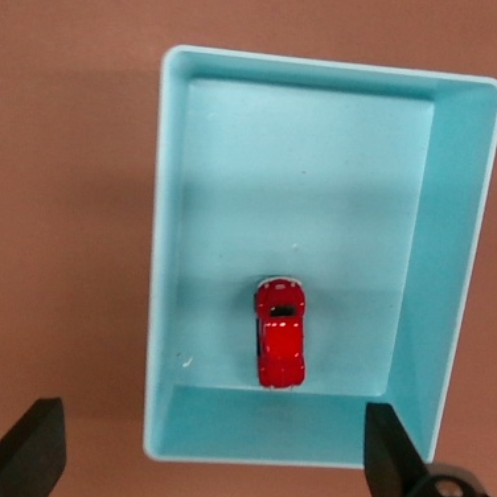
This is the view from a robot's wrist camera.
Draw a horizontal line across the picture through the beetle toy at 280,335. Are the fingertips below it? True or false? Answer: True.
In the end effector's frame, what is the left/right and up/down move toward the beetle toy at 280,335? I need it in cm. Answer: Shift 3.8 centimetres to the right and 6.9 centimetres down.
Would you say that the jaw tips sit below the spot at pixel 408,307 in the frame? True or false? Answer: True.
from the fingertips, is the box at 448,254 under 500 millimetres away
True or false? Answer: True.
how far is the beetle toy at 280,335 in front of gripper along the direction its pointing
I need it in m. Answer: 0.290 metres forward.
